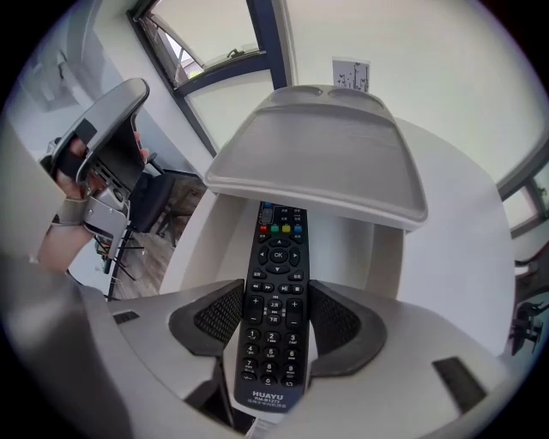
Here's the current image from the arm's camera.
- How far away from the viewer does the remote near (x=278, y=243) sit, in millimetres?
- 112mm
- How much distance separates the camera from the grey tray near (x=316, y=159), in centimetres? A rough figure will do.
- 10cm
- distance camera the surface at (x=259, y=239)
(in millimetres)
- 115mm
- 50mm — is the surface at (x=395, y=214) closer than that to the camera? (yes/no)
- no
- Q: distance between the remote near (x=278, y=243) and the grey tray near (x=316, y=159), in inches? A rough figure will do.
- 3in
